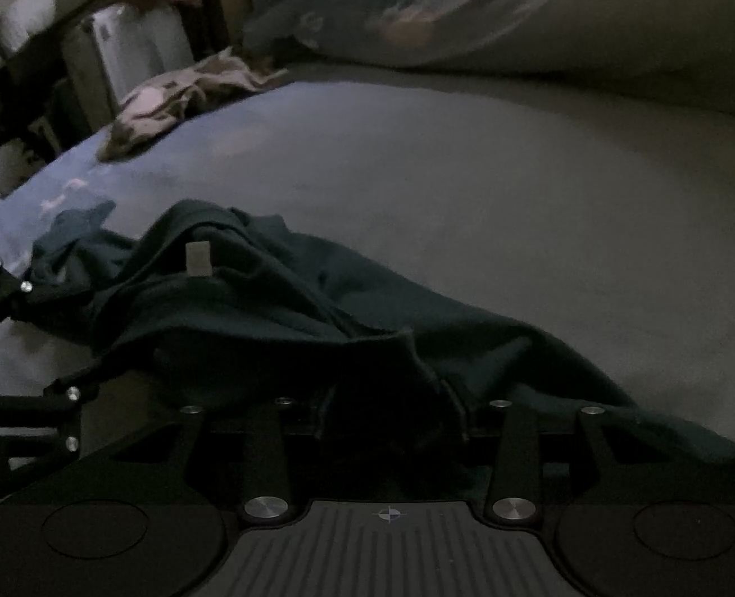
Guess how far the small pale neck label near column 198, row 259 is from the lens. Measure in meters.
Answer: around 0.170 meters
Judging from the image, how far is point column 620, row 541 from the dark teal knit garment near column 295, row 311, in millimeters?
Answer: around 132 millimeters
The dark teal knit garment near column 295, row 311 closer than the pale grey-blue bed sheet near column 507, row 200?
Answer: yes
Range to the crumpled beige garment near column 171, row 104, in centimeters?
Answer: around 57.6 centimeters
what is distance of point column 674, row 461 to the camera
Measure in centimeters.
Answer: around 5.9 centimeters
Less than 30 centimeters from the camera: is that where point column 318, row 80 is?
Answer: no
